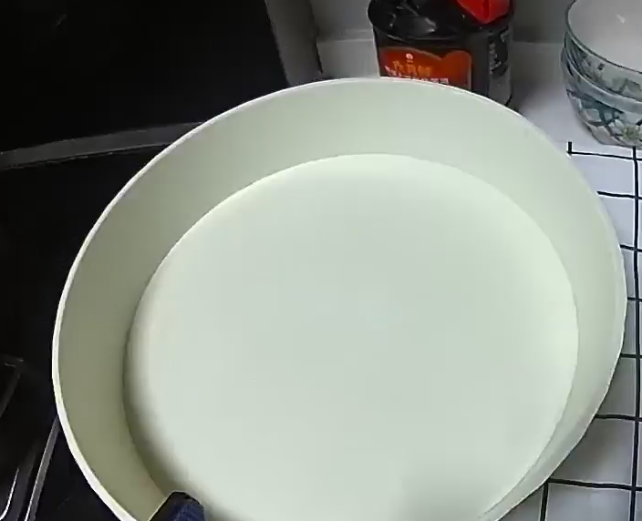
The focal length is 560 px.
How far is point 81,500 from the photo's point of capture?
301mm

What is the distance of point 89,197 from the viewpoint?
479 mm

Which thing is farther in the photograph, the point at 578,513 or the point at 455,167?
the point at 455,167

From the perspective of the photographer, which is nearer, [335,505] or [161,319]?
[335,505]

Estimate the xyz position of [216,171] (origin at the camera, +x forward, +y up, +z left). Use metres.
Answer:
(0.367, 0.060, 0.070)

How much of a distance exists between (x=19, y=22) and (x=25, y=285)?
0.827 ft

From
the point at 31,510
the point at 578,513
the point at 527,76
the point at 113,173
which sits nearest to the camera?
the point at 578,513

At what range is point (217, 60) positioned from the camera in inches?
16.58

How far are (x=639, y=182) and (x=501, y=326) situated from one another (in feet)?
0.512

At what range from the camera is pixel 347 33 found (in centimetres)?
46.8

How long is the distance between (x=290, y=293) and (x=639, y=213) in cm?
22.8

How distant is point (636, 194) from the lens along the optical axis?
0.327 meters

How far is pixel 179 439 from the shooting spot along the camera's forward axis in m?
0.283

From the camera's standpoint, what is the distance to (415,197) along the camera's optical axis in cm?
34.6

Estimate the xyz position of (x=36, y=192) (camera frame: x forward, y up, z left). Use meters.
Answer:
(0.512, 0.076, 0.288)

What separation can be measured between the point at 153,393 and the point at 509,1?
32.1 cm

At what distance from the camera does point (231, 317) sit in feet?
1.059

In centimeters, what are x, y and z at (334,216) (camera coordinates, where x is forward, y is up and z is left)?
(35.1, 2.8, -0.8)

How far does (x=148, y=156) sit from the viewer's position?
19.28 inches

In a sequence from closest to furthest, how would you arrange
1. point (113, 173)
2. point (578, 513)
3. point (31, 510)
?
1. point (578, 513)
2. point (31, 510)
3. point (113, 173)

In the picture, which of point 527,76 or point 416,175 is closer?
point 416,175

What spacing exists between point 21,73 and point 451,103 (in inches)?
16.06

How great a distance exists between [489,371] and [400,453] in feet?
0.201
